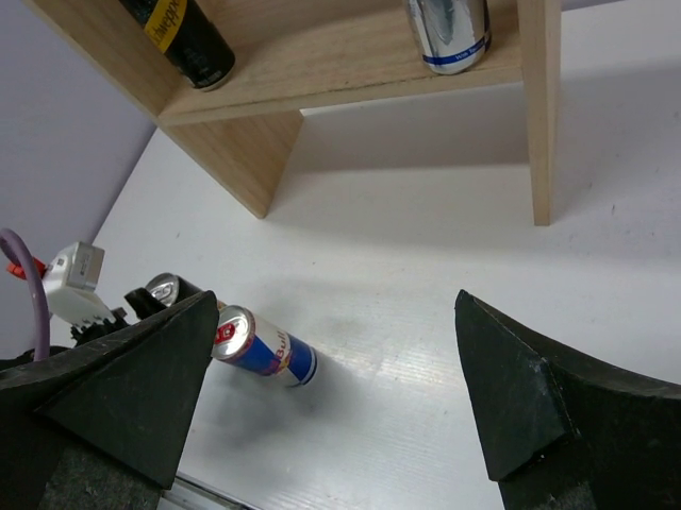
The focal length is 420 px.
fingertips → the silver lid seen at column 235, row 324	10.1 inches
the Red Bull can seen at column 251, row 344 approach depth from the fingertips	3.8 inches
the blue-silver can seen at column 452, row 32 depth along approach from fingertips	8.0 inches
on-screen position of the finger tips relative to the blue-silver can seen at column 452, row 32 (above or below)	below
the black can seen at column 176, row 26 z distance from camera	14.5 inches
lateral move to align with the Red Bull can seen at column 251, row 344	3.3 inches left
